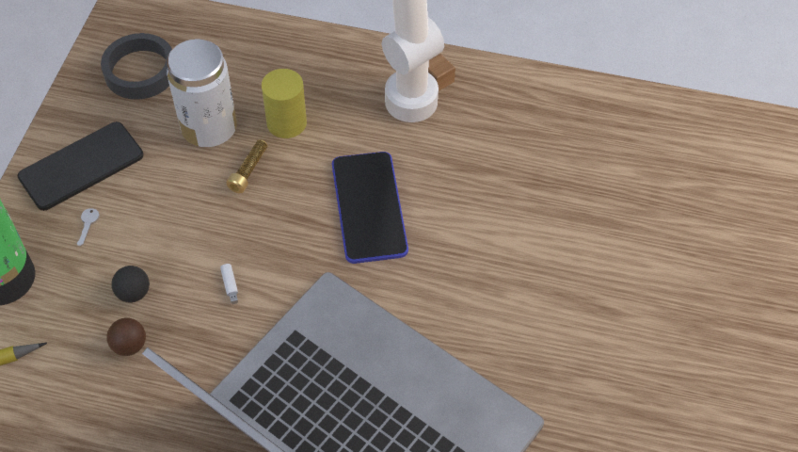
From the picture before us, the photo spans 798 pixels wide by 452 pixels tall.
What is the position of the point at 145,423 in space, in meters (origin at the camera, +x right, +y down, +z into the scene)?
(-0.277, 0.215, 1.220)

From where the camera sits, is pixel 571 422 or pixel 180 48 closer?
pixel 571 422

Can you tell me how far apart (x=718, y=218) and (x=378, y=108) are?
45.4cm

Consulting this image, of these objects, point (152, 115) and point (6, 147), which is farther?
point (6, 147)

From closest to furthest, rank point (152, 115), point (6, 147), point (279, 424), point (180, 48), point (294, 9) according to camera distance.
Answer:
point (279, 424) → point (180, 48) → point (152, 115) → point (6, 147) → point (294, 9)

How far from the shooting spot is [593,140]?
4.732 feet

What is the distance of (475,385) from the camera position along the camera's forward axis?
1.236 metres

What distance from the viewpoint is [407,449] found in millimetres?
1194

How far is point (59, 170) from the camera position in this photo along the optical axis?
1.398 metres

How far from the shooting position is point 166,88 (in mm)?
1482

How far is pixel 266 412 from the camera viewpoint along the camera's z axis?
1.214 meters

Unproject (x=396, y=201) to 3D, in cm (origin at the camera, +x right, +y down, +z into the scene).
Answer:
(-0.3, -3.0, 137.6)

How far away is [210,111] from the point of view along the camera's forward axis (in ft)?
4.490

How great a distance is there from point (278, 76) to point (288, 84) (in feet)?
0.060

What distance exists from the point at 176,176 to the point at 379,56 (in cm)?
32.4

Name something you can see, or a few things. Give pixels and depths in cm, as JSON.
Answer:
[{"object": "phone", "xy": [369, 207], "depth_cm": 137.1}, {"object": "key", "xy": [87, 222], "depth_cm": 136.0}]

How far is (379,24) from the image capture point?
100.90 inches

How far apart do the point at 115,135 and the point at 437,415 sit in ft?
1.835
